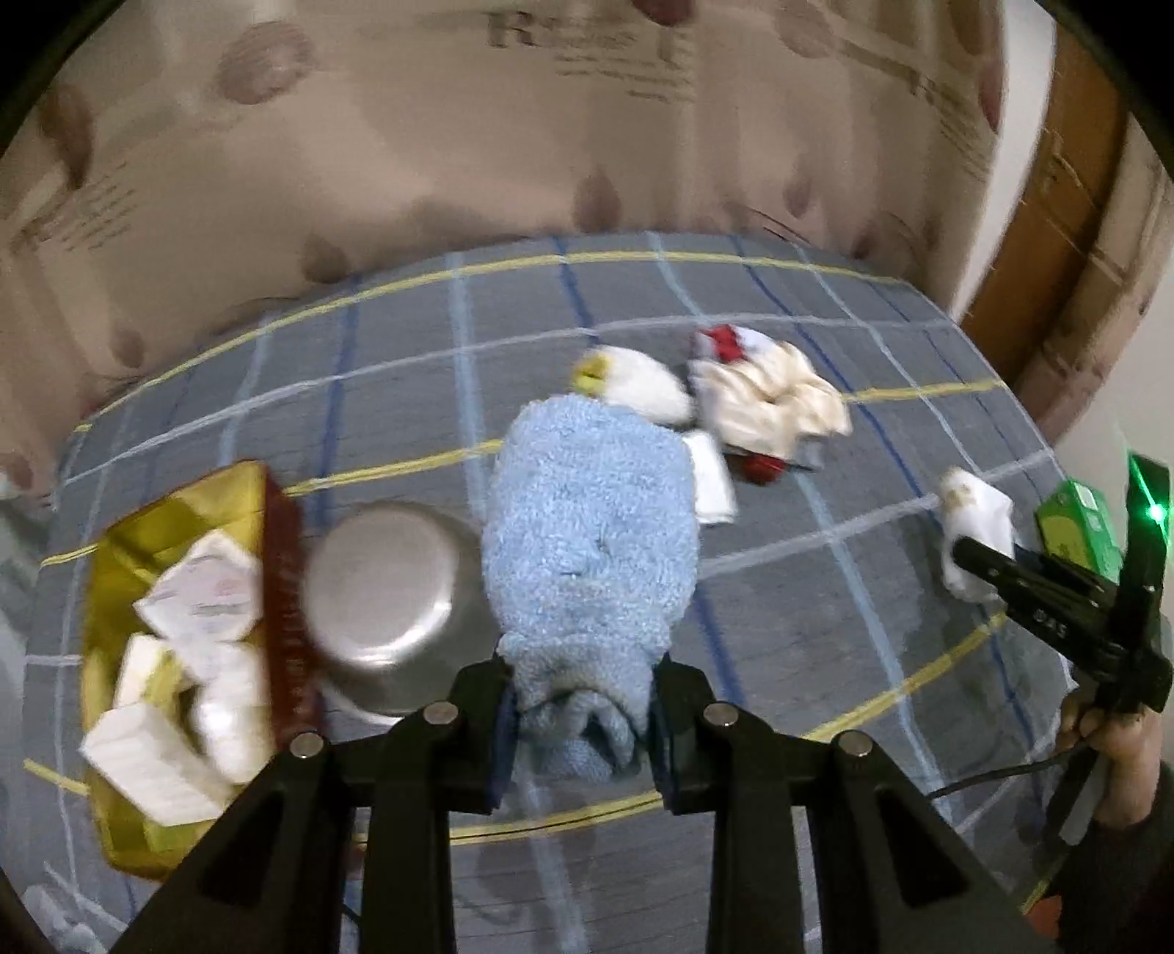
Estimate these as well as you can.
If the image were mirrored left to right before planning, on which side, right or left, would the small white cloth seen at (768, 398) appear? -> left
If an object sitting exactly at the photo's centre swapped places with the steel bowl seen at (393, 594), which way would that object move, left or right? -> left
